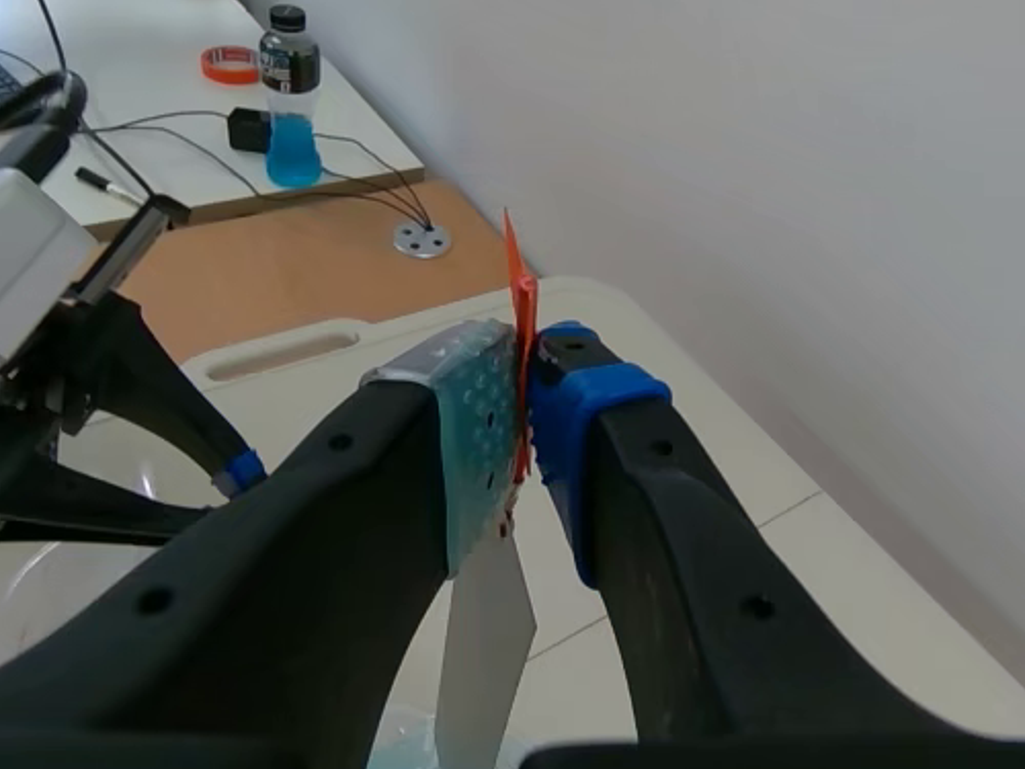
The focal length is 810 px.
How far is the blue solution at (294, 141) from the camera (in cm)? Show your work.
Real size ≈ 9.1 cm
Endpoints: (294, 115), (294, 187)
Size in the image = 187 − 115 = 72 px
Depth = focal length × real size ÷ size in the image = 810 × 9.1 ÷ 72 = 102.4 cm
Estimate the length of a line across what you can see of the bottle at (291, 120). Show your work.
Real size ≈ 22.9 cm
Endpoints: (291, 5), (291, 187)
Size in the image = 187 − 5 = 182 px
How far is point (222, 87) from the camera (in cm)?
117.7
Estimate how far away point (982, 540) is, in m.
0.626
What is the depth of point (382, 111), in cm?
124.0
